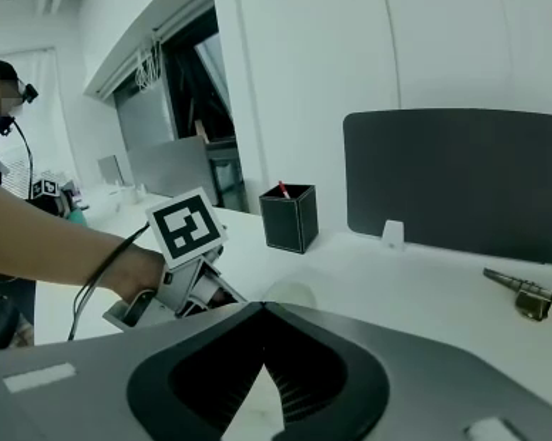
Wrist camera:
Input: What is the distance between the camera and point (192, 83) in m? Format: JSON
Output: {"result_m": 1.13}
Input: Give the depth of point (103, 296) relative to the camera. Measure in m. Format: JSON
Output: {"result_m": 0.37}
Input: How far apart, point to point, are point (285, 192) and point (73, 169) in m? Format: JSON
Output: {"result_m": 2.24}
Input: Which lies at a shorter distance from the camera: point (285, 192) or point (84, 98)? Format: JSON
Output: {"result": "point (285, 192)"}
